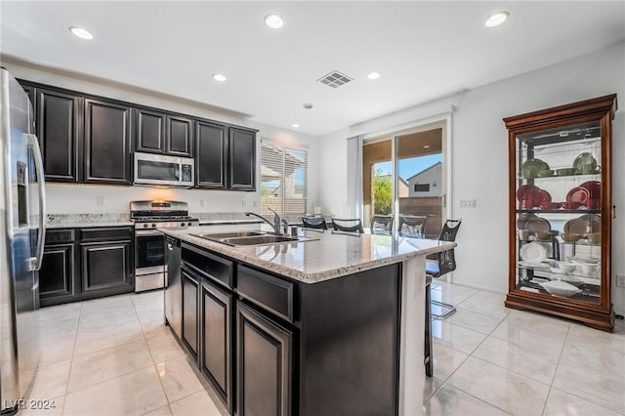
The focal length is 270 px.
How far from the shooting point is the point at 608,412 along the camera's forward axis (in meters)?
1.47

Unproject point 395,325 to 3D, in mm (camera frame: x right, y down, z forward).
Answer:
(412, 581, 1326)

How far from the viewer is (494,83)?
349 centimetres

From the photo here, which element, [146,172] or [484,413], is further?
[146,172]

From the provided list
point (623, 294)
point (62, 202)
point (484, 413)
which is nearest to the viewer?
point (484, 413)

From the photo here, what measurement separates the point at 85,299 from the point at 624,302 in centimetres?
575

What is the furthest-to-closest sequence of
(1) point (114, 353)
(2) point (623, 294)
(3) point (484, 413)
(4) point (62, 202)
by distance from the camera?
(4) point (62, 202) → (2) point (623, 294) → (1) point (114, 353) → (3) point (484, 413)

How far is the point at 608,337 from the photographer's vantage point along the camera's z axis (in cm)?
229

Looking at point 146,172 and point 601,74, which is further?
point 146,172

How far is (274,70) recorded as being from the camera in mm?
3229

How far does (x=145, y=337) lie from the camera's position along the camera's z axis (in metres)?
2.32

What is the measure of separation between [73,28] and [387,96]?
11.8 feet

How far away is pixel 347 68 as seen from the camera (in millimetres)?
3166

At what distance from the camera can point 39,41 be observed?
266 centimetres

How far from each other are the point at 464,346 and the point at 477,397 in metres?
0.63

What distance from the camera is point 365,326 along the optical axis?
3.79 ft

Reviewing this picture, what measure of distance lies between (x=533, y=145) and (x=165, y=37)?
13.1ft

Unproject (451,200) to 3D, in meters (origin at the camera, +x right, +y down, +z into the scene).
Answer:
(2.02, -0.11, 3.89)

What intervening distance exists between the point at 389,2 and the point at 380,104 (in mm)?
2182

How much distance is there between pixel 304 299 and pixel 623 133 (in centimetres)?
364

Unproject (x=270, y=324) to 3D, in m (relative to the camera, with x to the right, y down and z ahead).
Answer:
(-0.16, 0.46, 1.05)

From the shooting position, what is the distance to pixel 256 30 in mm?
2480

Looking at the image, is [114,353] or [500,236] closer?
[114,353]
